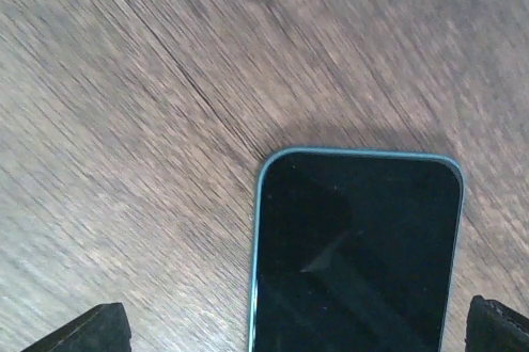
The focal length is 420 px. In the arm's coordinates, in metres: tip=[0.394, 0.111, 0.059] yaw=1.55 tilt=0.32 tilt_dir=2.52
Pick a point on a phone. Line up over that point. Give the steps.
Phone: pixel (356, 226)
Spot straight below the gripper: (273, 260)
Error right in the picture ≈ 0.027 m
Error up in the picture ≈ 0.010 m
Picture right, in the arm's axes = (cos(yaw), sin(yaw)) = (cos(1.55), sin(1.55)) = (0.021, 1.000)
Picture up, in the arm's axes = (-sin(yaw), cos(yaw)) = (-1.000, 0.021)
Move = error right × picture right + error up × picture up = 0.027 × (0.021, 1.000) + 0.010 × (-1.000, 0.021) = (-0.009, 0.027) m
New position = tip + move = (0.394, 0.111) + (-0.009, 0.027) = (0.385, 0.138) m
Length of the move = √((-0.009)² + 0.027²) = 0.028 m
Lined up already (within 0.02 m)? 0.028 ≥ 0.02, so no
